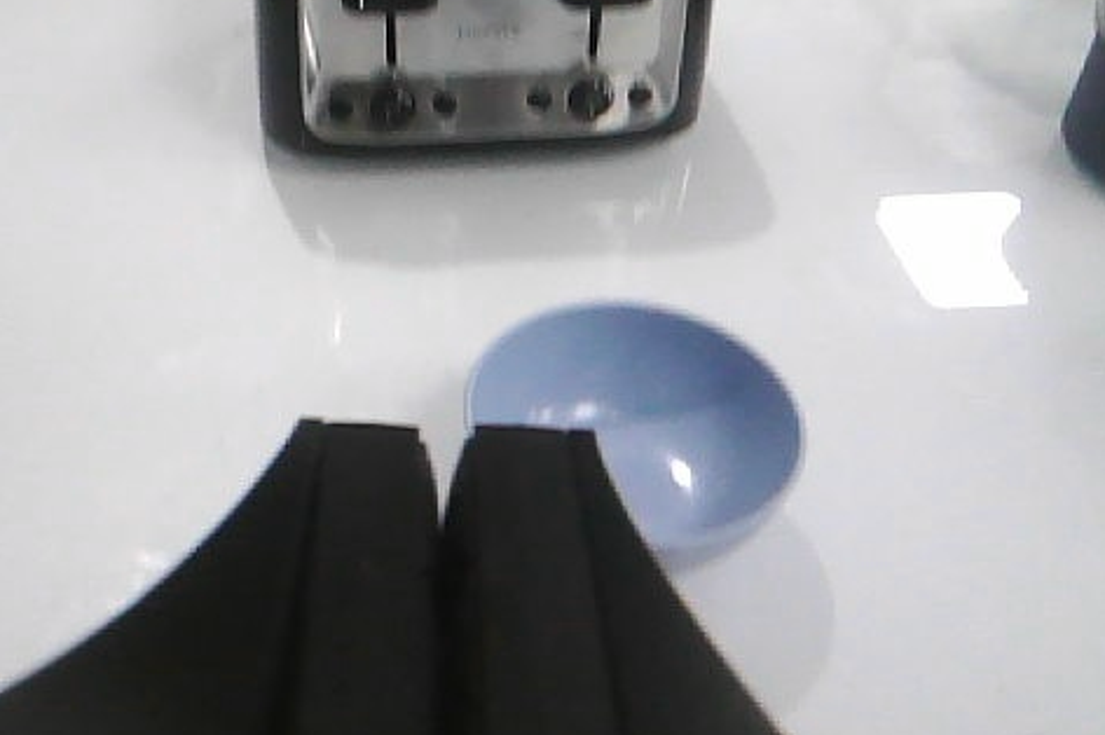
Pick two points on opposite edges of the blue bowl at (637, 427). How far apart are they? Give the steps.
Actual size ≈ 12.9 cm
Edge pixels: (518, 323), (777, 500)
Size in pixels = √((777 − 518)² + (500 − 323)²) = 314 px
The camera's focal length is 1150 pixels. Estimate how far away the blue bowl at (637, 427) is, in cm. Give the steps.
Distance from the camera = focal length × actual size / size in pixels = 1150 × 12.9 / 314 = 47.2 cm
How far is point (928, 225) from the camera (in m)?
0.64
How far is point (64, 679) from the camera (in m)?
0.07
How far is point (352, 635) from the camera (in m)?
0.08
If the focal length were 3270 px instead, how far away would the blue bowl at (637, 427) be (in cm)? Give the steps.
Distance from the camera = focal length × actual size / size in pixels = 3270 × 12.9 / 314 = 134.3 cm
